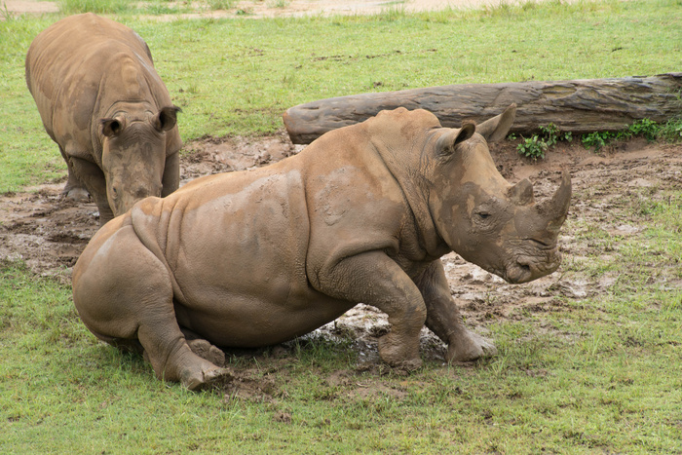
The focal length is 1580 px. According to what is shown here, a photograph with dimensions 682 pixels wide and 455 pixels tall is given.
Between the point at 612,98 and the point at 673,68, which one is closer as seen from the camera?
the point at 612,98

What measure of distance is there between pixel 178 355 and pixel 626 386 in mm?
2818

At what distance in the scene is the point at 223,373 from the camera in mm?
9820

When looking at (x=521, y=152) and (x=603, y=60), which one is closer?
(x=521, y=152)

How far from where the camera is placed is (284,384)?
10.1m

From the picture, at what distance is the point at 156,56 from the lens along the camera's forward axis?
2875cm

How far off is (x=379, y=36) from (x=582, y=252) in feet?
52.9

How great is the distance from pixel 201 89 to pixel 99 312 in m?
15.2

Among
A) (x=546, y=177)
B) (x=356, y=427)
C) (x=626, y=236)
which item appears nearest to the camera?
(x=356, y=427)

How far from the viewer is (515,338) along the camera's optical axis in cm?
1127

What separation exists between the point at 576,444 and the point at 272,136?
1273 centimetres

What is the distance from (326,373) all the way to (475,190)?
163cm

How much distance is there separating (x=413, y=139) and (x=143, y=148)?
14.5 feet

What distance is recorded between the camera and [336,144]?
34.2 ft

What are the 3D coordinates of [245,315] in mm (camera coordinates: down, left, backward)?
(576, 631, -10391)

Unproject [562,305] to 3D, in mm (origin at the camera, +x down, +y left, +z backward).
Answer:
(611, -1737, -12391)

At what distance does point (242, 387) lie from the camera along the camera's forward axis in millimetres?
9977

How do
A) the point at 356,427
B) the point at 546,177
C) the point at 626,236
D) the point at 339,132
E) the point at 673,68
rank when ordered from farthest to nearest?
1. the point at 673,68
2. the point at 546,177
3. the point at 626,236
4. the point at 339,132
5. the point at 356,427

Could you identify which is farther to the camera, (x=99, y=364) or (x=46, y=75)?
(x=46, y=75)

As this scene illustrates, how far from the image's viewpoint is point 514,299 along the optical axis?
12.8m

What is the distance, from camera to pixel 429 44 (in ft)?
91.4

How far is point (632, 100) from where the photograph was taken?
18234mm

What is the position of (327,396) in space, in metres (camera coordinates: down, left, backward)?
(1.03, 0.08, -9.70)
